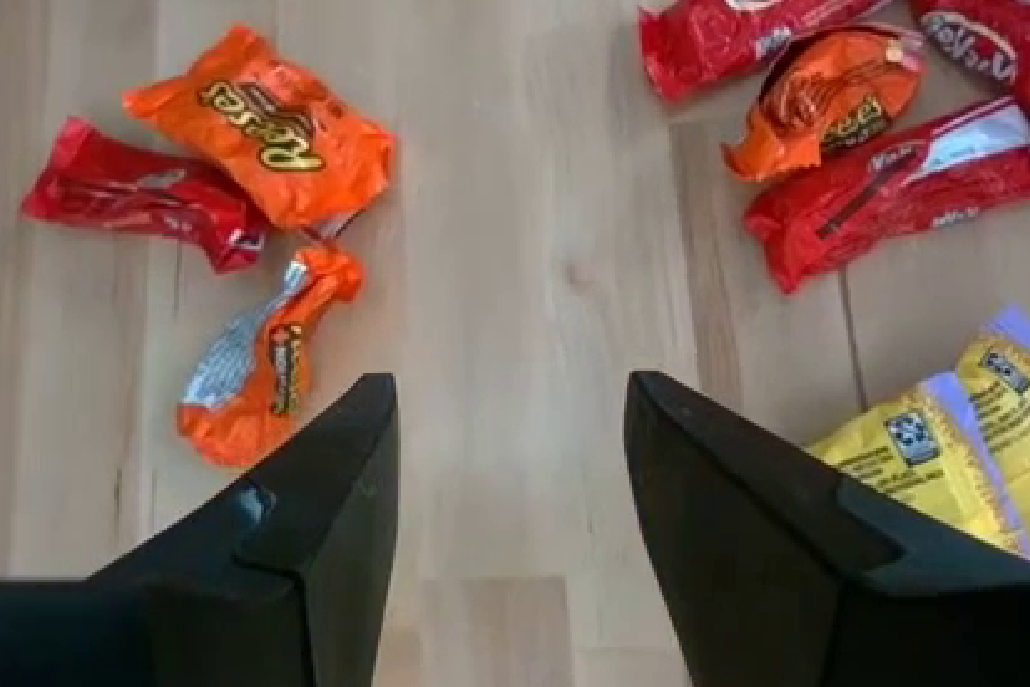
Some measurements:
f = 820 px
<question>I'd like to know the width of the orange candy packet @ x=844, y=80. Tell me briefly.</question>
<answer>Around 0.033 metres across.</answer>
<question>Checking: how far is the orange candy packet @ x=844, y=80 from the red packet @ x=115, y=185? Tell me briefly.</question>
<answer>Approximately 0.229 metres.</answer>
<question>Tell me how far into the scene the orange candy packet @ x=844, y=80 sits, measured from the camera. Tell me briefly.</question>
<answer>Depth: 0.235 metres.</answer>
